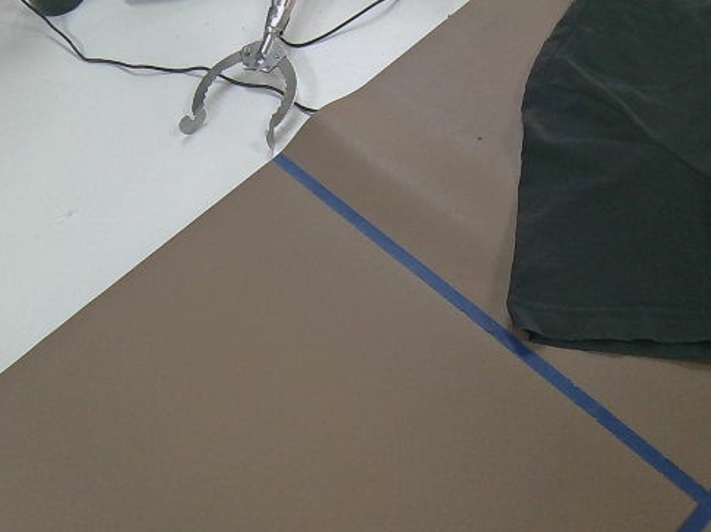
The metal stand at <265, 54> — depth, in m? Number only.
0.76
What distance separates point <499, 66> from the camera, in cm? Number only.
59
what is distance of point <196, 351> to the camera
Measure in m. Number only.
0.48
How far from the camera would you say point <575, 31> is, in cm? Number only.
59
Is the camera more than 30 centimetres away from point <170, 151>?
Yep
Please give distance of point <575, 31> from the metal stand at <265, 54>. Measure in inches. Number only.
13
